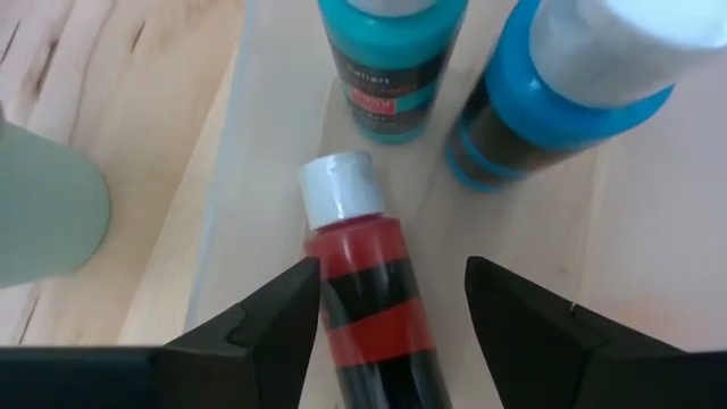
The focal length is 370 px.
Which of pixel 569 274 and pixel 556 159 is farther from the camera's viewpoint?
pixel 569 274

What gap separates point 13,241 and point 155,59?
0.301 ft

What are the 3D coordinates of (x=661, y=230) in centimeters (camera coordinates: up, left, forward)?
(-0.9, -11.4, 14.0)

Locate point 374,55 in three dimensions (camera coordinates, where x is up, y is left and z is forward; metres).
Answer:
(0.032, -0.002, 0.078)

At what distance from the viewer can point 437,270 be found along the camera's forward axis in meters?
0.144

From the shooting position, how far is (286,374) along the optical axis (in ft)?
0.235

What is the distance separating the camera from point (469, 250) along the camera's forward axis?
0.471ft

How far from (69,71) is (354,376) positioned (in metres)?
0.179

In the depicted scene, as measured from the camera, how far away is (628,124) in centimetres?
6.7

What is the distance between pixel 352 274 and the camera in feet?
0.357

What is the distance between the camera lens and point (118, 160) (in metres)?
0.157

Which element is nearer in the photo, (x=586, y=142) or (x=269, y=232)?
(x=586, y=142)

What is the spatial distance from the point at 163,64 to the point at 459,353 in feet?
0.570

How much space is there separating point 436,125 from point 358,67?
0.070 m

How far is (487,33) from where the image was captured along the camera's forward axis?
15.2 centimetres

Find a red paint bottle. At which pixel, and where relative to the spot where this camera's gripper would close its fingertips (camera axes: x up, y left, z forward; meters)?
(361, 298), offset (-0.007, 0.011, -0.002)

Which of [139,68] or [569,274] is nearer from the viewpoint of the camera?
[569,274]

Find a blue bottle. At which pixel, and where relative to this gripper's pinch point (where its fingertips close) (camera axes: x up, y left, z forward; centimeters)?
(568,91), offset (3.9, -2.5, -4.6)

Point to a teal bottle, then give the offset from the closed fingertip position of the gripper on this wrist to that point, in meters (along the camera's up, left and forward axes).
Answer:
(386, 57), offset (0.051, 0.006, -0.032)

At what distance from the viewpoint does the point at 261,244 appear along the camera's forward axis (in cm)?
14.9
